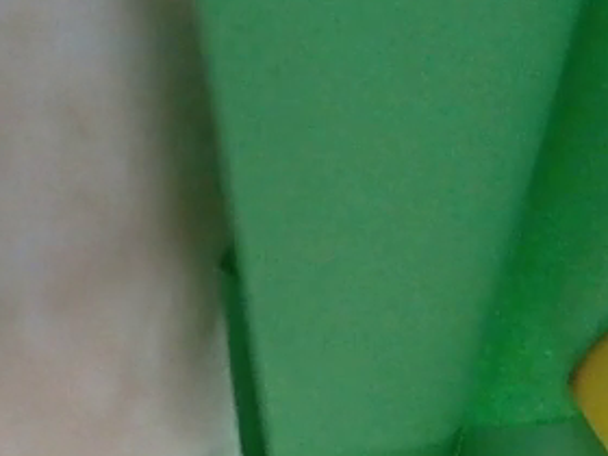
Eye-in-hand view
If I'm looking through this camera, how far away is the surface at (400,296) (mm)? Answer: 145
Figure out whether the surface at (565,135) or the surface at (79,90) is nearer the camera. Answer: surface at (79,90)
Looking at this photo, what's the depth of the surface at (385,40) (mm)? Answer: 130
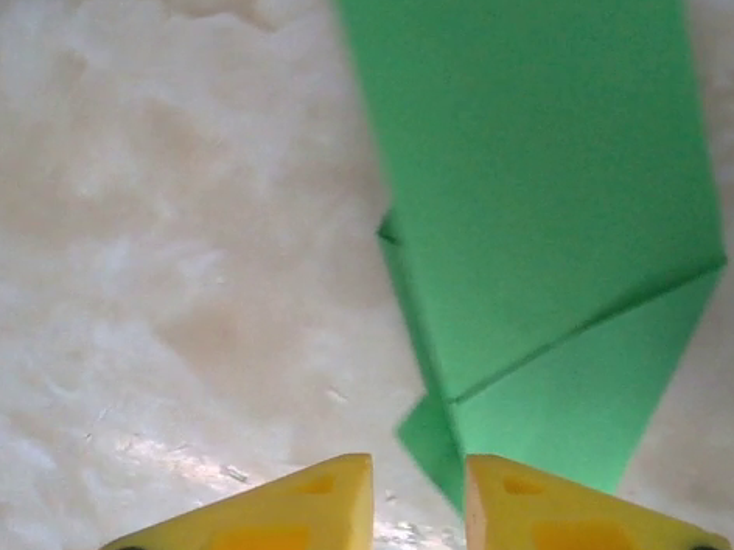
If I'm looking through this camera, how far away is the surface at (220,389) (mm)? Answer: 201
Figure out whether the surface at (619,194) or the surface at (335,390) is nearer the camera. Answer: surface at (619,194)
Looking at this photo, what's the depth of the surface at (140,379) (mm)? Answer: 206
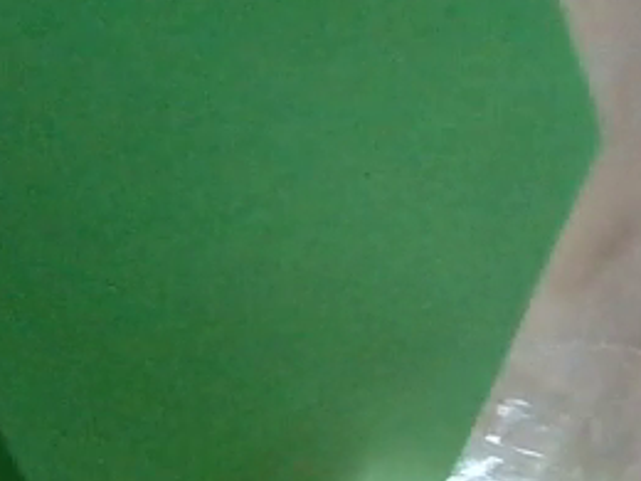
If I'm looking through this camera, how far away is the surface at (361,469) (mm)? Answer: 111
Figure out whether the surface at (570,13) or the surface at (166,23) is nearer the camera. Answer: surface at (166,23)
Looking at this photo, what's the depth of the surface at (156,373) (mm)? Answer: 81
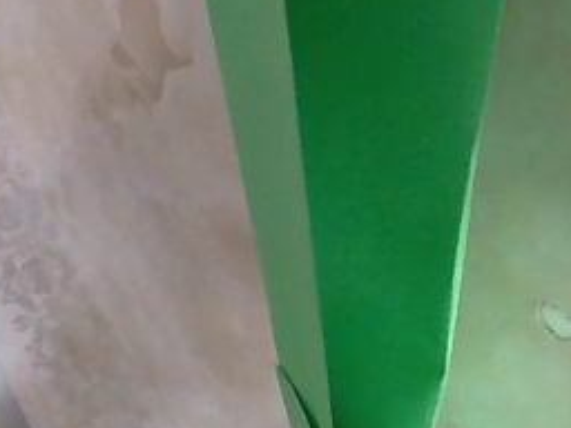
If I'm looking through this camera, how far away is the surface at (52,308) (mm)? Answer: 443
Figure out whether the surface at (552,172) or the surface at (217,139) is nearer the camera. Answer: surface at (552,172)
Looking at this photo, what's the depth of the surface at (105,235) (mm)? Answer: 312
